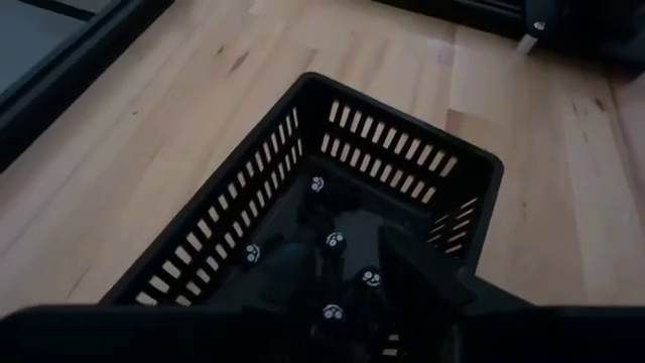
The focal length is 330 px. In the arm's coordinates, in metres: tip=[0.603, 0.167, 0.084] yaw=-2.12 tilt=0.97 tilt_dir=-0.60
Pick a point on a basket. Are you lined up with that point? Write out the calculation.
Basket: pixel (403, 162)
Going straight down, the gripper lands at: (336, 295)
Error right in the image ≈ 0.035 m
Error up in the image ≈ 0.066 m
Image right, in the arm's axes = (cos(yaw), sin(yaw)) = (cos(-2.12), sin(-2.12)) = (-0.522, -0.853)
Image up, in the arm's axes = (-sin(yaw), cos(yaw)) = (0.853, -0.522)
Move = error right × image right + error up × image up = 0.035 × (-0.522, -0.853) + 0.066 × (0.853, -0.522) = (0.038, -0.064) m
New position = tip + move = (0.603, 0.167) + (0.038, -0.064) = (0.641, 0.103) m
Length of the move = √(0.038² + (-0.064)²) = 0.074 m
Lined up (within 0.02 m)? 0.074 ≥ 0.02, so no
